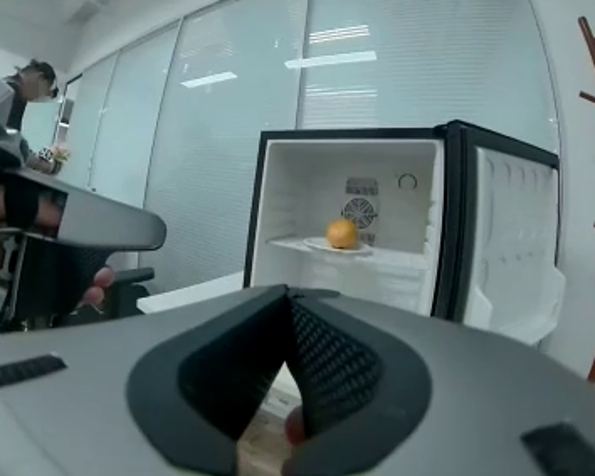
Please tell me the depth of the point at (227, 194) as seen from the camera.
120 centimeters.

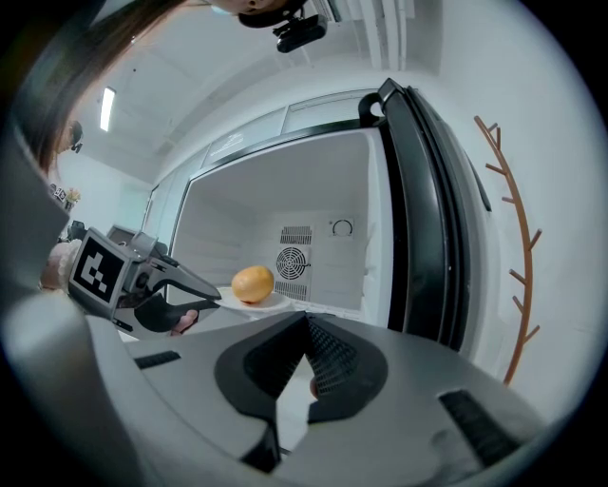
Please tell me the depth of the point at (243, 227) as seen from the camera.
40 centimeters.

